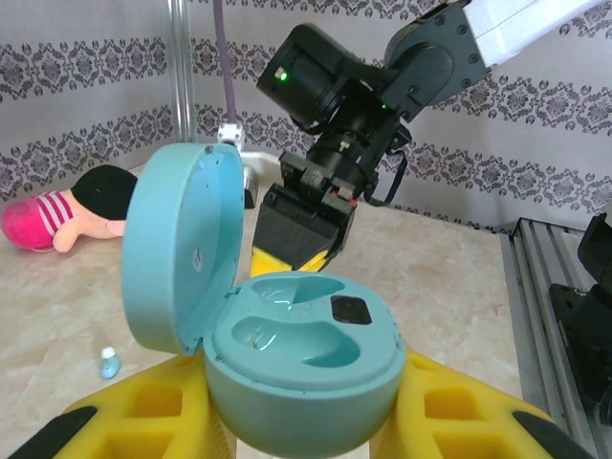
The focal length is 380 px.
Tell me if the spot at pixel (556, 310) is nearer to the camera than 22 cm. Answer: nope
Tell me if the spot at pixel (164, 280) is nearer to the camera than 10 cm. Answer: yep
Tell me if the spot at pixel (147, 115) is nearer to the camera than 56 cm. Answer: nope
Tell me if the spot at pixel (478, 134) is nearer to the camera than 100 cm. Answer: yep
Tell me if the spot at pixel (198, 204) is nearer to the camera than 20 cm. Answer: yep
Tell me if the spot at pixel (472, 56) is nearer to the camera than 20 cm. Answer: nope
